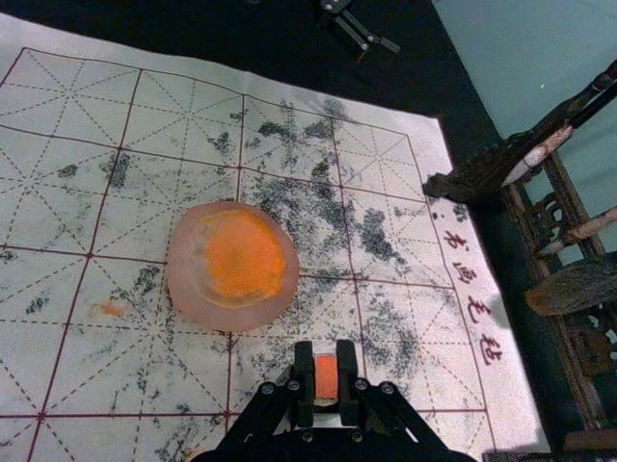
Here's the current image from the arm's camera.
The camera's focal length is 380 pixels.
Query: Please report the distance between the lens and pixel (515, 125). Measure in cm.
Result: I'd say 50.1 centimetres.
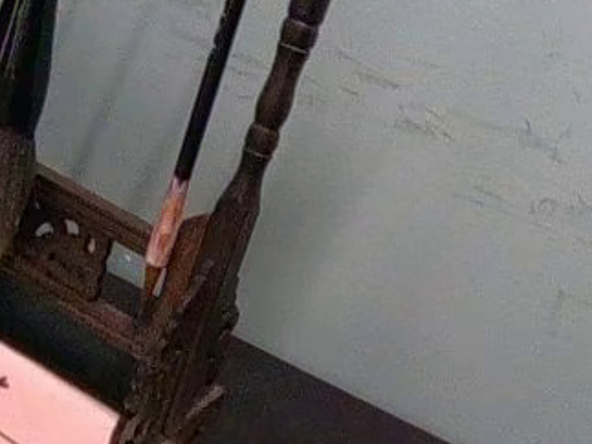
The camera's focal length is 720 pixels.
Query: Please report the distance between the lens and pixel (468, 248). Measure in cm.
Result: I'd say 39.0 centimetres.
